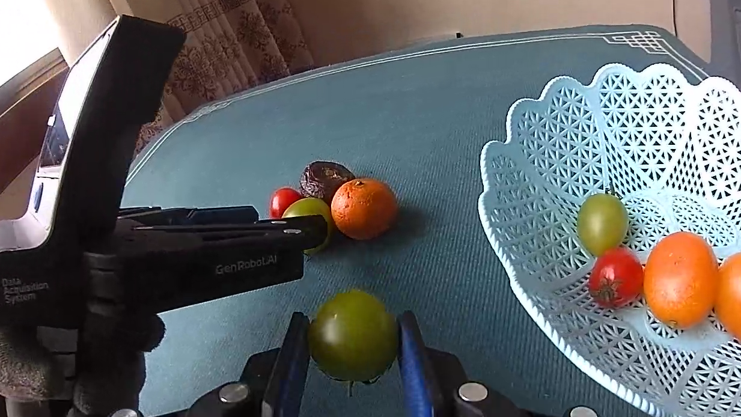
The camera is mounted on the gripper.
Relative to the light blue lattice basket seen at x=658, y=158, the green tomato seen at x=354, y=337 is on the left in the image.
If the robot picked up the green tomato seen at x=354, y=337, it would carry it to the red tomato seen at x=615, y=283 by moving it to the right in the frame.
Toward the light blue lattice basket seen at x=658, y=158, the red tomato seen at x=615, y=283 must move in the image in this vertical direction: up.
the depth move for the green tomato seen at x=354, y=337 to reach the light blue lattice basket seen at x=658, y=158, relative to the camera, is farther
Sliding the light blue lattice basket seen at x=658, y=158 over to the green tomato seen at x=354, y=337 would move it in the image in this vertical direction: down.
